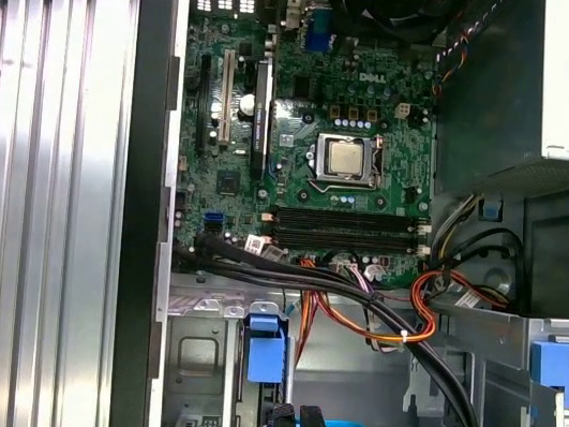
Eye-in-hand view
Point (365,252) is 1.8 cm above the table.
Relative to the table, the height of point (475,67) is 7.1 cm.
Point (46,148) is 0.0 cm above the table.
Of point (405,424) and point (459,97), point (405,424) is lower.
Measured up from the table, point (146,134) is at 17.3 cm.
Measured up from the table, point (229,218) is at 1.7 cm.
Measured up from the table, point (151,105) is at 17.3 cm.
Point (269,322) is 16.1 cm above the table.
